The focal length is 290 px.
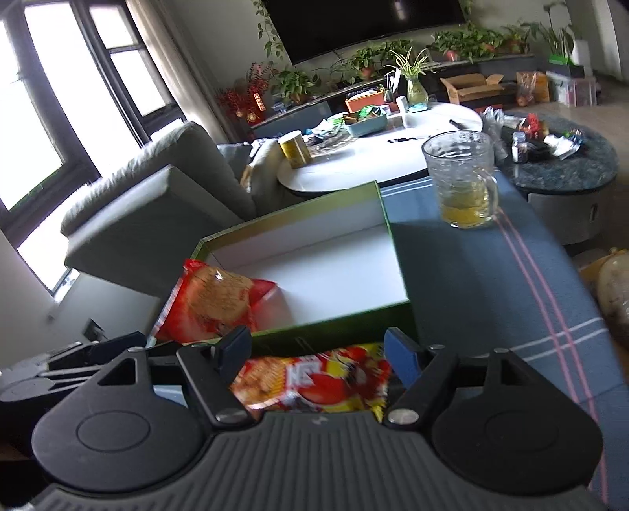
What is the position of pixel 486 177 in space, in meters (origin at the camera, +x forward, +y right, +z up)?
(0.254, 0.172, 0.085)

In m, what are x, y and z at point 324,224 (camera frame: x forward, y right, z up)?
(0.392, 0.009, 0.049)

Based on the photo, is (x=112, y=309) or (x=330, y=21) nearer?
(x=112, y=309)

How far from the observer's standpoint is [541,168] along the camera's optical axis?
0.609m

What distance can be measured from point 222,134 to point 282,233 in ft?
6.955

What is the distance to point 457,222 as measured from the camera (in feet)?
1.049

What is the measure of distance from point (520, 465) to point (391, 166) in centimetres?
76.7

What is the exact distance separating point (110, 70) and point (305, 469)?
7.305ft

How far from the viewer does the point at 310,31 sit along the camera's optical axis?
1.819m

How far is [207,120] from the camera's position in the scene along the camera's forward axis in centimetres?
201.5

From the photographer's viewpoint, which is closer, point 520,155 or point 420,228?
point 420,228

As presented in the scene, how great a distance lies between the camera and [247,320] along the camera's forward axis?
11.71 inches

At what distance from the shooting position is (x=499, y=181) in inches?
14.10

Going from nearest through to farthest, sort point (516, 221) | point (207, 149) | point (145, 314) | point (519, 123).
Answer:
point (516, 221) < point (207, 149) < point (519, 123) < point (145, 314)

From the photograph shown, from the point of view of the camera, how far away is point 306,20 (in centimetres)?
175.2

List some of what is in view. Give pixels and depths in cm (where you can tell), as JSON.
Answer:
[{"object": "blue striped tablecloth", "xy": [511, 275], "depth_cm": 24.7}, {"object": "box", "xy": [393, 252]}, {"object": "glass mug", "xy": [464, 181]}]

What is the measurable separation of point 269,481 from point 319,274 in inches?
12.91

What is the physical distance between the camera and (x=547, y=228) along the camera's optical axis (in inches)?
10.33
